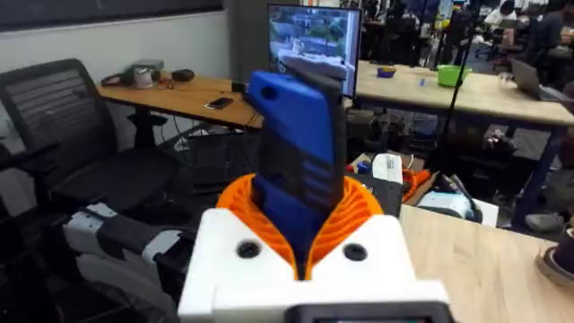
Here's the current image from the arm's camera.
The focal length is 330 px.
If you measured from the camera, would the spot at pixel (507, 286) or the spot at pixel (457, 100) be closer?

the spot at pixel (507, 286)

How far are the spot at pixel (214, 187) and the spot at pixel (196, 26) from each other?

about 6.8 feet

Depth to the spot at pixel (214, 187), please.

about 3.0 feet

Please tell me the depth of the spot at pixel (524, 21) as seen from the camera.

about 18.9 feet

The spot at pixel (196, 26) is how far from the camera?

about 8.4 feet

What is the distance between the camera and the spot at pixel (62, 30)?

about 5.8 feet

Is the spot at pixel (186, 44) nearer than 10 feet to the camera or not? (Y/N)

Y

